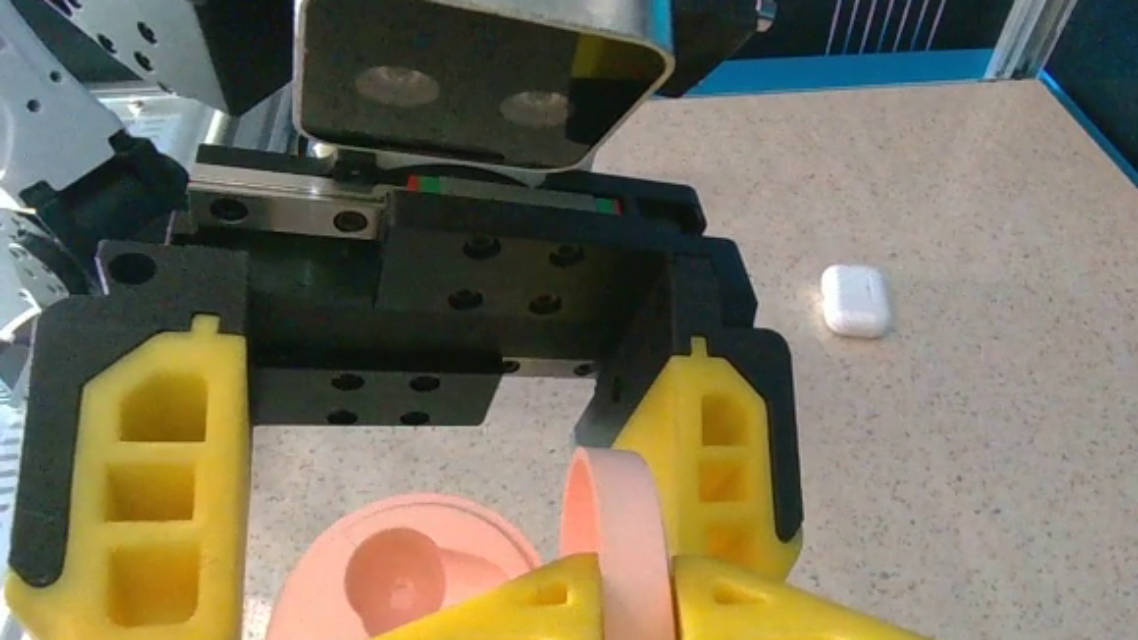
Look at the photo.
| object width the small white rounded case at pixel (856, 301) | 1.9 inches |
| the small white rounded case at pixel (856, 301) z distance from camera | 20.7 inches |
